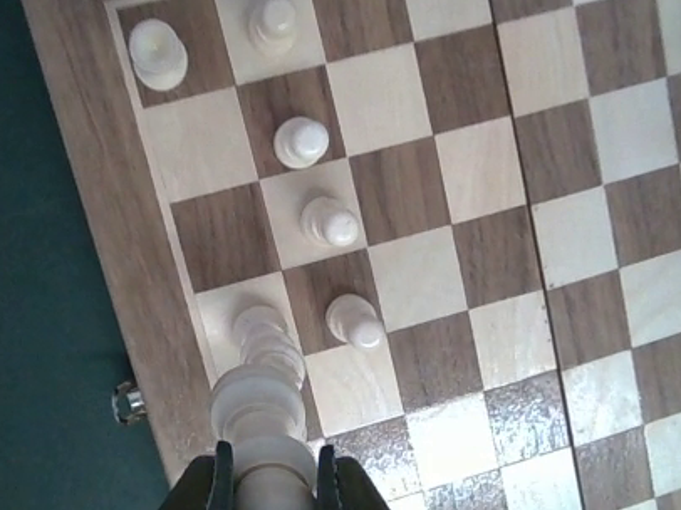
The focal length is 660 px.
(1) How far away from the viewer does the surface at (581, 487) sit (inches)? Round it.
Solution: 10 inches
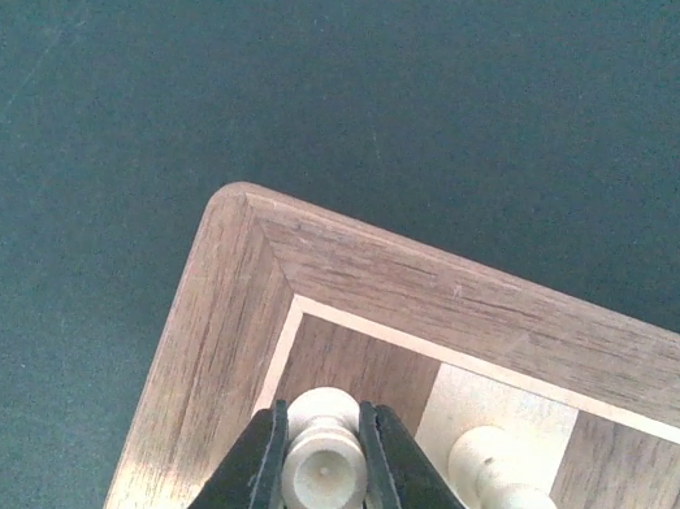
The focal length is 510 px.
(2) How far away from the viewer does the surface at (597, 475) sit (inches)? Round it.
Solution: 4 inches
